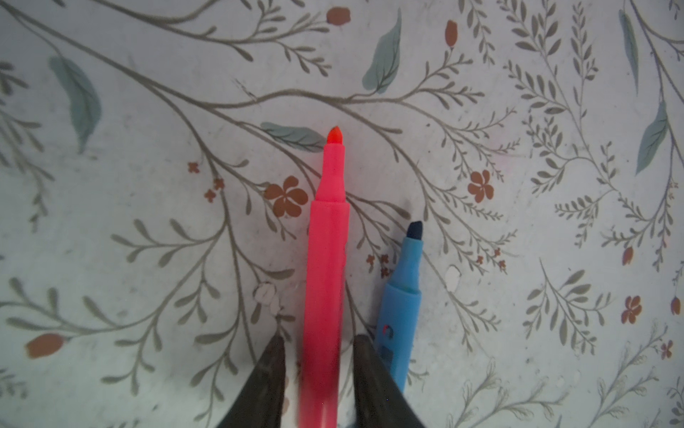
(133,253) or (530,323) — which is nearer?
(133,253)

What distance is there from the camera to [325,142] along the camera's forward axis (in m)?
0.096

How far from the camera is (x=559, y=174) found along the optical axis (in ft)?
0.397

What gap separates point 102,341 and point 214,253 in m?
0.047

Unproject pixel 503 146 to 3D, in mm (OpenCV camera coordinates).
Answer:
(86, -29, 113)

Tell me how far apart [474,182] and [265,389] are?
0.114 meters

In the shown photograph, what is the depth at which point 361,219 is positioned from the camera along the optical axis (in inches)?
3.99

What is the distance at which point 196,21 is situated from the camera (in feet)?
0.275

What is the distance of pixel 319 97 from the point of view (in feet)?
0.309

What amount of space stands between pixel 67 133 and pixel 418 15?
137 mm

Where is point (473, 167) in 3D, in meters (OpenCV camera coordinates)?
(0.070, -0.019, 0.111)

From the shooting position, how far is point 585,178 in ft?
0.409

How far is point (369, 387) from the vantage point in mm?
65

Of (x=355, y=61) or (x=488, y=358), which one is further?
(x=488, y=358)

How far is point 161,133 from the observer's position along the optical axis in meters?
0.084

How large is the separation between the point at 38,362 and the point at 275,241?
8.8 cm

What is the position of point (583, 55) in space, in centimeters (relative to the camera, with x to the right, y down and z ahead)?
(12.9, -7.2, 11.8)

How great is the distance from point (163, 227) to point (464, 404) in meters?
0.157

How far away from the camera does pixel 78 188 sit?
0.264 ft

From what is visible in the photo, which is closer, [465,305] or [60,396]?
[60,396]

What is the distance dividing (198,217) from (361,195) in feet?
0.208
